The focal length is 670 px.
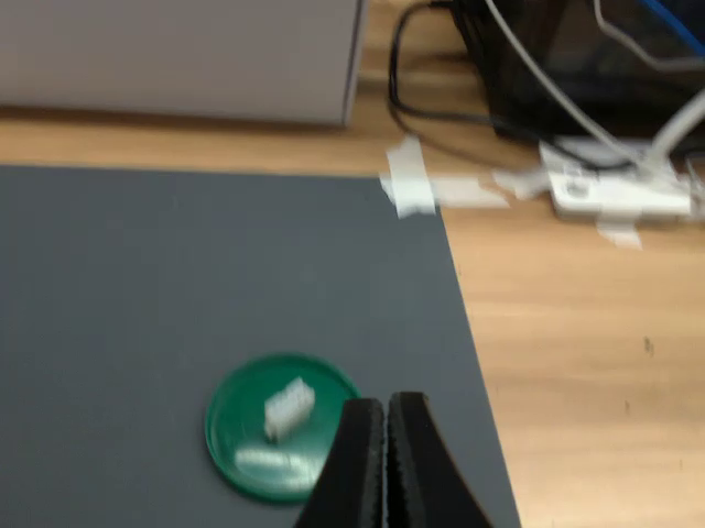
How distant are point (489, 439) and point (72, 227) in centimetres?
29.7

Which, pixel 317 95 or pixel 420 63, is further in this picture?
pixel 420 63

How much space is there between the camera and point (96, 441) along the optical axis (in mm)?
345

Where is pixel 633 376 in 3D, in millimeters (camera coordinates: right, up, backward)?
(171, -69, -411)

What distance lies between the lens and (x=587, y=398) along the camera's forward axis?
0.397 m

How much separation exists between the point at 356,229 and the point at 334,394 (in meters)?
0.140

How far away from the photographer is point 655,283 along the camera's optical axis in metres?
0.469

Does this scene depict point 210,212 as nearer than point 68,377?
No

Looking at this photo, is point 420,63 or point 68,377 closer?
point 68,377

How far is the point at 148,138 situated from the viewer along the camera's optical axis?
518mm

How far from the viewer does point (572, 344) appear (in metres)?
0.424

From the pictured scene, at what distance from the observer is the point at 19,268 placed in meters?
0.418

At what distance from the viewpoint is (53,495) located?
32.4 centimetres

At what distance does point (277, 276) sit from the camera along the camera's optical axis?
1.427ft

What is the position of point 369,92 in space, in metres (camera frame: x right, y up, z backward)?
(0.015, 0.152, -0.596)

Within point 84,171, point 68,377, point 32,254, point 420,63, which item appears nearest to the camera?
point 68,377

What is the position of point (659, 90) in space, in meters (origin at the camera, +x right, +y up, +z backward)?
(0.252, 0.143, -0.556)

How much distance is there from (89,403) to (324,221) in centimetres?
19.7

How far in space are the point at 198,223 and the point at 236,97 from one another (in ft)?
0.410

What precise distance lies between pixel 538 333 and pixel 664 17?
0.824ft

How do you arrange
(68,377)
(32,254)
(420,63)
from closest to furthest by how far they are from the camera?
(68,377) < (32,254) < (420,63)

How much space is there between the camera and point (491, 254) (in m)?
0.472

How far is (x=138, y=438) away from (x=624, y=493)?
257 mm
